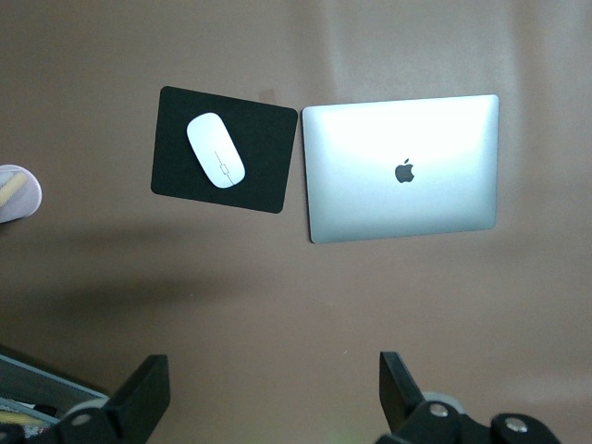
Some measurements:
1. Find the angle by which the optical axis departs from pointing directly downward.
Approx. 11 deg
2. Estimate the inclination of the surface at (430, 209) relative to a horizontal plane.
Approx. 1 deg
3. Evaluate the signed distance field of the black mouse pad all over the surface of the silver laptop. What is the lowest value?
Approx. 0.3 in
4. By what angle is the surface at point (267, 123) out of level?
Approx. 1 deg
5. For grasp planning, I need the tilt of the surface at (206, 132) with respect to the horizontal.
Approx. 12 deg
